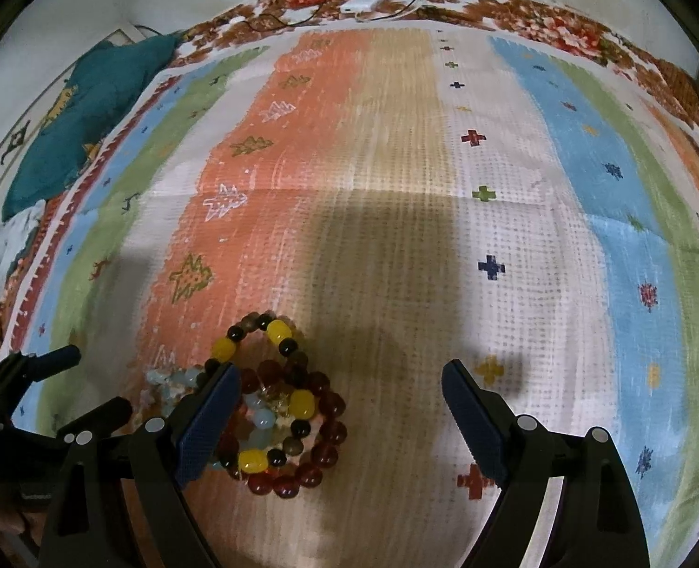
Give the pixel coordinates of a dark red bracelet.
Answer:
[324, 444]

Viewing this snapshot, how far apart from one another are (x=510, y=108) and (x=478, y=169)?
0.384 ft

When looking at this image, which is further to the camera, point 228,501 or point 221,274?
point 221,274

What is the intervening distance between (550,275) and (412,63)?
0.30 m

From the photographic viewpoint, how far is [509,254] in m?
0.15

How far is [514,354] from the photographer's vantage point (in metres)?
0.13

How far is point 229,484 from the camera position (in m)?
0.12

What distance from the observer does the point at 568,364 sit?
11.8 cm

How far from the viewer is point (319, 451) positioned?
0.392 feet

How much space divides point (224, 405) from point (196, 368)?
7.4 centimetres

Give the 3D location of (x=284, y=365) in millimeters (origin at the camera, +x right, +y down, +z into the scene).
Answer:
(-35, 43, 146)

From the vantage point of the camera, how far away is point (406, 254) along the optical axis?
0.530 ft

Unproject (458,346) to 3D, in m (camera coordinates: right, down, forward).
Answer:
(0.055, 0.032, 0.135)

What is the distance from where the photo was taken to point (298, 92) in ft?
0.87

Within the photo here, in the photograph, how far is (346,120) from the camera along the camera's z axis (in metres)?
0.23

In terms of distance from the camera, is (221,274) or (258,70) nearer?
(221,274)

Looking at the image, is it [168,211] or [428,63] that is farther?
[428,63]

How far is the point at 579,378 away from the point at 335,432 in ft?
0.45
